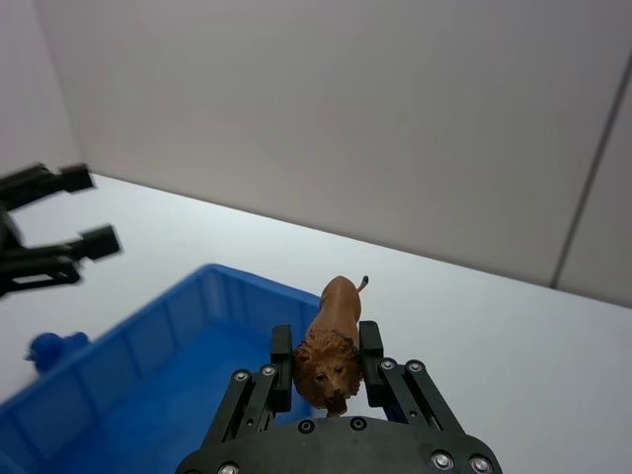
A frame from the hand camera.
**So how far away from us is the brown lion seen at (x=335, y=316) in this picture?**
17.0 centimeters.

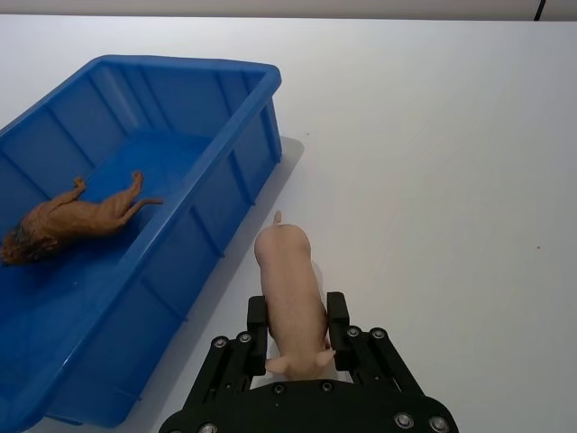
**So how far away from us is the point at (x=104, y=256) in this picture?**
25.1 centimeters.

